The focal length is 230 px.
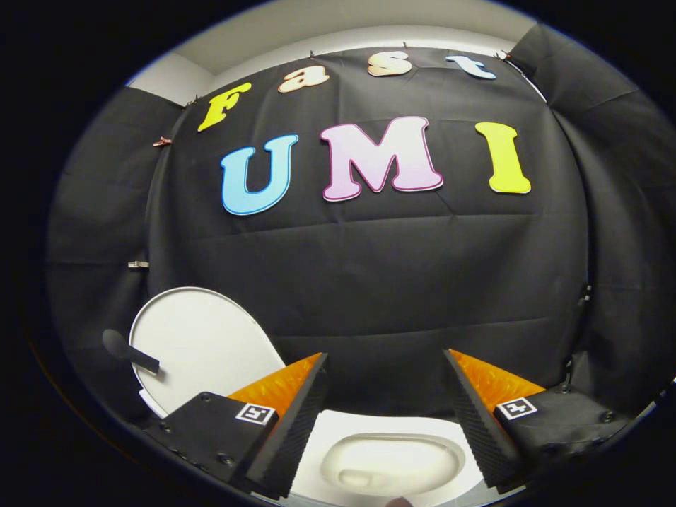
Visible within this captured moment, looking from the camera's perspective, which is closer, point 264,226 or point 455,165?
point 455,165

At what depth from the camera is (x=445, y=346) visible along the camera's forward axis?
1.984ft

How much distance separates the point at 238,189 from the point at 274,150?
0.204 m

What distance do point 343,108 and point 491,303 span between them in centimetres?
92.5

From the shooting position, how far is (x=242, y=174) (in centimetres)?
77.4

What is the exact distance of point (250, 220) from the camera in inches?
29.77

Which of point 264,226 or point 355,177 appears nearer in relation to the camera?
point 355,177

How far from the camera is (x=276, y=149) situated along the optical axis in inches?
29.48

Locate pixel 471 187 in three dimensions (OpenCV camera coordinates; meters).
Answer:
(0.393, -0.240, 0.591)

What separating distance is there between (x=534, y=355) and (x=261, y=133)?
140.5 cm

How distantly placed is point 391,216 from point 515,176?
0.452 m

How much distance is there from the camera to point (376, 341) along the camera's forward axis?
65.5 cm

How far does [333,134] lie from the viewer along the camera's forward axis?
27.57 inches

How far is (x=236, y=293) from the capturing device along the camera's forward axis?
764 mm

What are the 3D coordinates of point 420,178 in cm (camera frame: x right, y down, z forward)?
(23.6, -26.2, 62.9)

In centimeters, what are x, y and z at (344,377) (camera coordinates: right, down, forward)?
(0.2, 47.2, 67.5)

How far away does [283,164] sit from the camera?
73.8cm

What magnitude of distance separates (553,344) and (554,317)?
133 mm

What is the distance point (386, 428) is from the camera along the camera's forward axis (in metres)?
0.361

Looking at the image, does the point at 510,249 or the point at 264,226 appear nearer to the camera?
the point at 510,249

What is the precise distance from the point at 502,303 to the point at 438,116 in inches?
29.70
